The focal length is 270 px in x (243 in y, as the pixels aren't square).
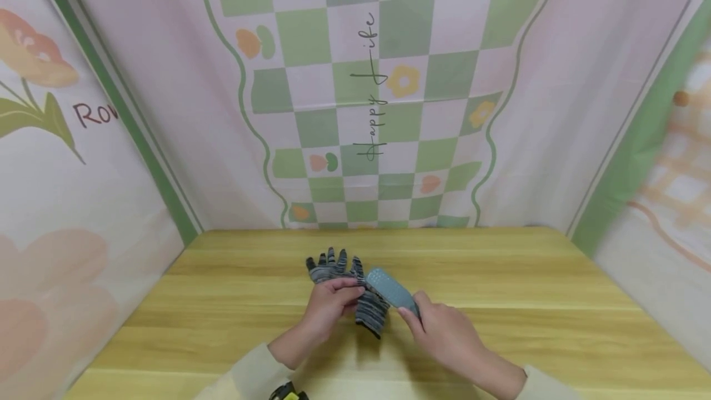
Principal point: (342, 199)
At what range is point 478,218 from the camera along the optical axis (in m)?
0.72

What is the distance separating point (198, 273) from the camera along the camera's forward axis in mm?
643

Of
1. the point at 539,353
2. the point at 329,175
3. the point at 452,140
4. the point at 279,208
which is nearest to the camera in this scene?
the point at 539,353

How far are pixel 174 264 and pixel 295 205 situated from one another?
0.34 m

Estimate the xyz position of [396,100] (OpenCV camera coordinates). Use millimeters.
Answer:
(104, -211, 507)

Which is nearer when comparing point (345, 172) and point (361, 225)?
point (345, 172)

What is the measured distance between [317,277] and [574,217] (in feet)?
2.11

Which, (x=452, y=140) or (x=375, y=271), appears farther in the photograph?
(x=452, y=140)

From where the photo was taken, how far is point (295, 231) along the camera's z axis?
775 mm

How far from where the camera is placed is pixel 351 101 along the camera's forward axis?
1.692ft

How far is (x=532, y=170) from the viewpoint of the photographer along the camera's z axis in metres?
0.61

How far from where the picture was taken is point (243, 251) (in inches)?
27.58

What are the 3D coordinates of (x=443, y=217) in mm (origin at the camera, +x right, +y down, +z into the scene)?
(282, 56, 737)

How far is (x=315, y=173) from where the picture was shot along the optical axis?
63.0 cm

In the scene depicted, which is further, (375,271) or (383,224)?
(383,224)

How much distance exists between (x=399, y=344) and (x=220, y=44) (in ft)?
2.16

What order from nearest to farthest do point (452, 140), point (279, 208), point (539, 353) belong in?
point (539, 353), point (452, 140), point (279, 208)

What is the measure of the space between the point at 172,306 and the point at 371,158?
1.823 ft

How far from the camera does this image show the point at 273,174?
2.105 feet

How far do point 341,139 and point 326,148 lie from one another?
0.132 feet

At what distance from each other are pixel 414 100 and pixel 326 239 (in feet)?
1.43

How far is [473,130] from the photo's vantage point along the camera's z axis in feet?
1.83

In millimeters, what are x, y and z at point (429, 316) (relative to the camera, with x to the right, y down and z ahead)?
(120, 179, 367)
